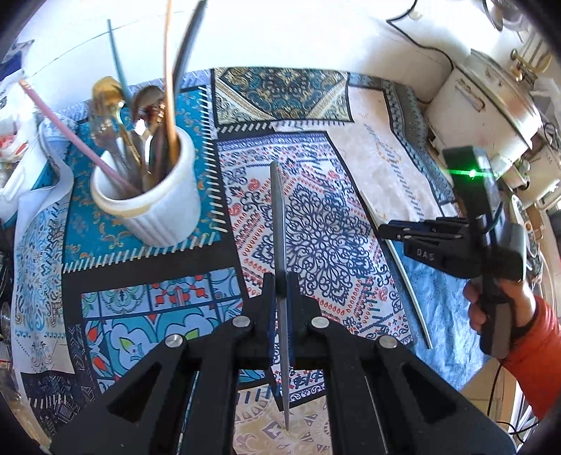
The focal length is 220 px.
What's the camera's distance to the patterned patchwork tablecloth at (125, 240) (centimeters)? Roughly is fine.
Looks like 20 centimeters.

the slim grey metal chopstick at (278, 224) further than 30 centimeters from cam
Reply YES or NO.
NO

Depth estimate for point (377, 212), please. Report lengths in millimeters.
Roughly 269 millimeters.

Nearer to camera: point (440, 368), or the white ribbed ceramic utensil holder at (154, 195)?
The white ribbed ceramic utensil holder at (154, 195) is closest.

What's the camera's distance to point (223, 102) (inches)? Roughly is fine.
It's roughly 12 inches from the lens.

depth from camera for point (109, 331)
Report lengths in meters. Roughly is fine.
It's roughly 0.15 meters from the lens.

